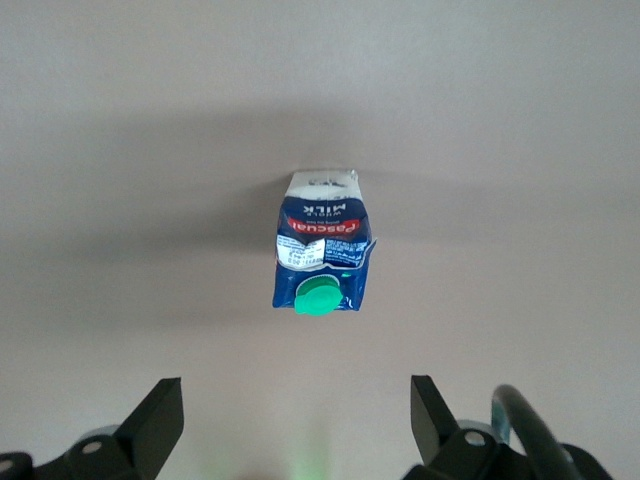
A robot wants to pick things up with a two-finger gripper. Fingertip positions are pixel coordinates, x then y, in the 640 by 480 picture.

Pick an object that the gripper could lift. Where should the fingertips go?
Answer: [[263, 258], [380, 265]]

